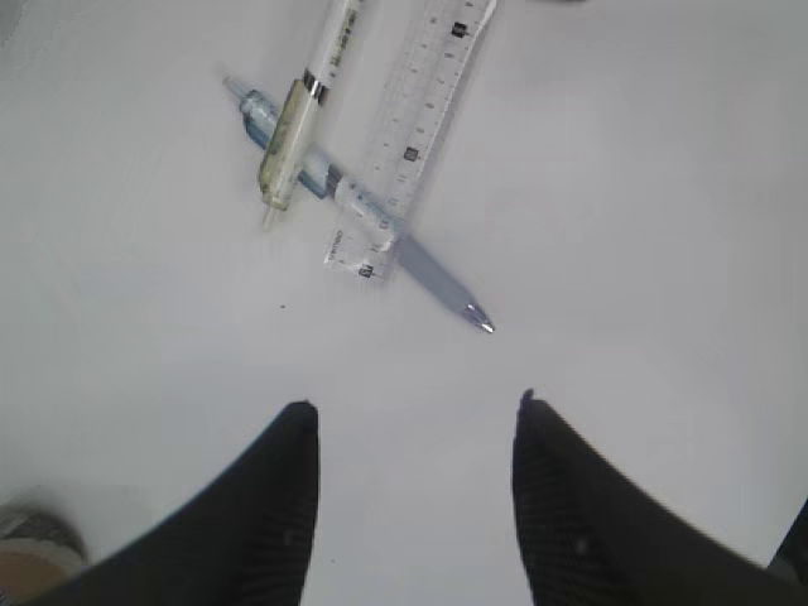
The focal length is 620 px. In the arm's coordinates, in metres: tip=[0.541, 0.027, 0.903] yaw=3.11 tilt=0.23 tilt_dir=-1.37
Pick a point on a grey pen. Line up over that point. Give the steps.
Grey pen: at (323, 179)
Where the gripper would land: (430, 308)
Offset right in the image: about -0.044 m
Offset up in the image: about 0.054 m
Image right, in the arm's axes = (cos(yaw), sin(yaw)) = (cos(3.11), sin(3.11)) = (-1.000, 0.032)
Image up, in the arm's axes = (-sin(yaw), cos(yaw)) = (-0.032, -1.000)
Move = offset right * image right + offset up * image up = -0.044 * (-1.000, 0.032) + 0.054 * (-0.032, -1.000) = (0.042, -0.055) m
Target = tip + move = (0.541, 0.027) + (0.042, -0.055) = (0.583, -0.028) m
Length of the move = sqrt(0.042^2 + (-0.055)^2) = 0.069 m
Lined up to begin with (within 0.02 m)? 0.069 >= 0.02, so no
